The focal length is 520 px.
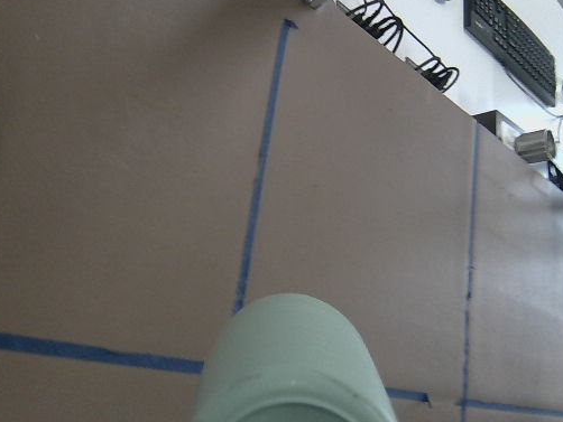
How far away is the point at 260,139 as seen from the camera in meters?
0.477

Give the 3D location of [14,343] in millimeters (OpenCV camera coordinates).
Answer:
(-162, 80, 311)

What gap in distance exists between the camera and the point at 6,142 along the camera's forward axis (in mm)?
319

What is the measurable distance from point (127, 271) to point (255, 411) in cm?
26.0

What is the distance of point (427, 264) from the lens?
2.144ft

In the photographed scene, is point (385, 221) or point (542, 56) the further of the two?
point (542, 56)

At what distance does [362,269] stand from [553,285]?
1.786 feet

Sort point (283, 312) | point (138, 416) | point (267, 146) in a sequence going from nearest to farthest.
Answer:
point (283, 312) → point (138, 416) → point (267, 146)

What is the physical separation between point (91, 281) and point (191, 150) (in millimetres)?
132

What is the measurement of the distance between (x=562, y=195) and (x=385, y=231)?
608 millimetres

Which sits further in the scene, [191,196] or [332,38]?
[332,38]

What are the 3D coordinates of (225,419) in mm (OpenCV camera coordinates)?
(-14, 51, 130)

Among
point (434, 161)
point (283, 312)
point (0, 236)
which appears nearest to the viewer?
point (283, 312)

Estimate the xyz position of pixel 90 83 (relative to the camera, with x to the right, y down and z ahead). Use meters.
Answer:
(-0.137, -0.091, 0.363)

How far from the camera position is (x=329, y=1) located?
57.3 cm

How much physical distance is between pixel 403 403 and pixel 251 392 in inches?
19.63

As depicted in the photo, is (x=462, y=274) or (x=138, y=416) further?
(x=462, y=274)

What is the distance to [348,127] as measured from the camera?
572 mm

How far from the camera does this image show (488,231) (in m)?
0.783

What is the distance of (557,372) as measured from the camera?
908 mm

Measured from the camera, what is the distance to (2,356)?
306 mm

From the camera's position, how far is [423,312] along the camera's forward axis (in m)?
0.633

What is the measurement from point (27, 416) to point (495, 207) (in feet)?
2.300
